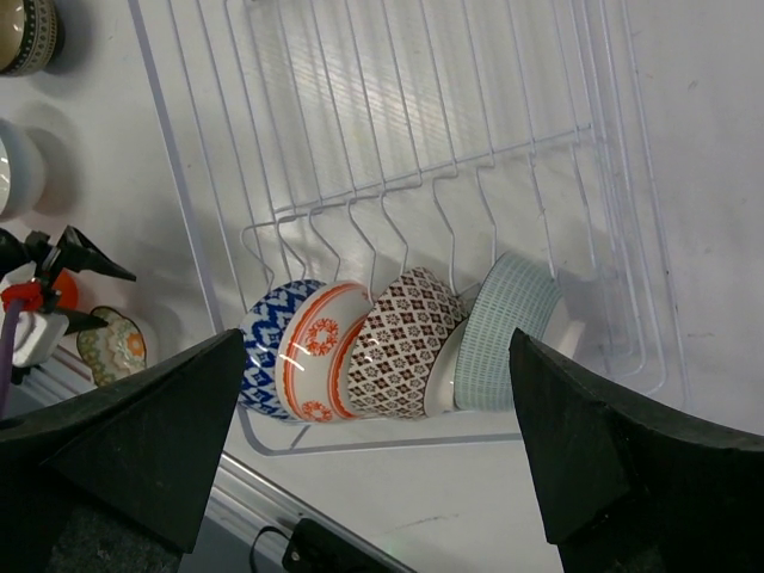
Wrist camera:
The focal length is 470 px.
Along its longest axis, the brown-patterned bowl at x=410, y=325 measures 10 cm.
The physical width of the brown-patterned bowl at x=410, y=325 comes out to 5 cm.
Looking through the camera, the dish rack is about 41 cm away.
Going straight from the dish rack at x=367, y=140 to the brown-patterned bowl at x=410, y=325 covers 19 cm.
